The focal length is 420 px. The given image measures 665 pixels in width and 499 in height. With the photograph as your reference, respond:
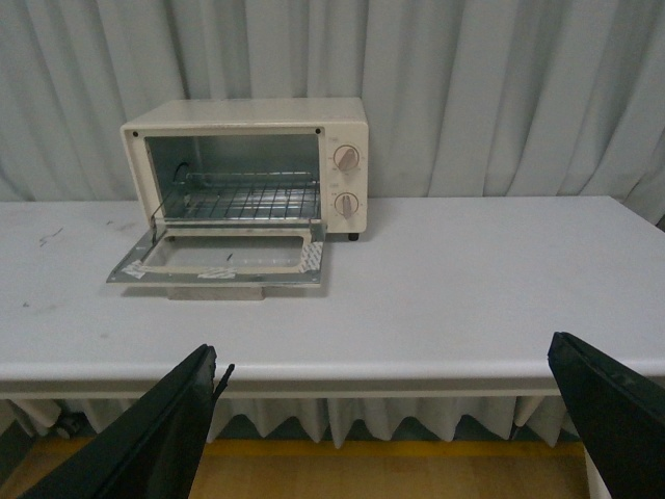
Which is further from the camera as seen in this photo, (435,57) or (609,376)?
(435,57)

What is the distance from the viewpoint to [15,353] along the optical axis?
0.472 m

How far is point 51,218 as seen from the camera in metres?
0.803

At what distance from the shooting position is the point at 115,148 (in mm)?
764

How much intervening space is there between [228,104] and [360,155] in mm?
251

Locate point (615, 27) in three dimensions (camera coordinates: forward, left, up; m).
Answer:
(0.672, -0.462, 0.372)

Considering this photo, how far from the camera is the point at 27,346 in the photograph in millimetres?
484

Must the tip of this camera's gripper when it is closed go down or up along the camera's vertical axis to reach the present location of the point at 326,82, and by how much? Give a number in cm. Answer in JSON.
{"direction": "up", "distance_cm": 30.7}

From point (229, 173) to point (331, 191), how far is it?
0.802 ft

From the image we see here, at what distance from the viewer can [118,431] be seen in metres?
0.072

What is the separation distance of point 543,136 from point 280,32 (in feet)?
1.641

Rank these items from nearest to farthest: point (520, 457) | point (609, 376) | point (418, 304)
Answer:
point (609, 376) → point (418, 304) → point (520, 457)

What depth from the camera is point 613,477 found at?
82mm

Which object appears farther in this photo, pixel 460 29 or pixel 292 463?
pixel 292 463

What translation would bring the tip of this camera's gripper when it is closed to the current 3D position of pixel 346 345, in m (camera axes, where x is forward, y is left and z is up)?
(0.380, -0.007, -0.083)

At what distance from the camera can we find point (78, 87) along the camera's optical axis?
2.368ft

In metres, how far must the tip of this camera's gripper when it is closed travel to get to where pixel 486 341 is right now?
0.427

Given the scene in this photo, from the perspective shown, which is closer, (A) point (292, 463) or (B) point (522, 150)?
(B) point (522, 150)

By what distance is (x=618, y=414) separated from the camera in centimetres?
7.9

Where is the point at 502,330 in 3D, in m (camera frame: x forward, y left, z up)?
(0.499, -0.205, -0.092)

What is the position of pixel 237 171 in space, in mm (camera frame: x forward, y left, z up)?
(786, 182, 158)

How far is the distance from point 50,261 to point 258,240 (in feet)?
1.095

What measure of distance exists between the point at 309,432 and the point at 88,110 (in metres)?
0.851

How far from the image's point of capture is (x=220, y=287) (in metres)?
0.543

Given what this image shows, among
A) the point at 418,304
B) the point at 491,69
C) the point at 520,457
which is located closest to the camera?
the point at 418,304

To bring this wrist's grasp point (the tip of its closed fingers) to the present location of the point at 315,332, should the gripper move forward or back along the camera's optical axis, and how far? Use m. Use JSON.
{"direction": "forward", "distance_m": 0.397}

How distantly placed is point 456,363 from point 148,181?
0.517 m
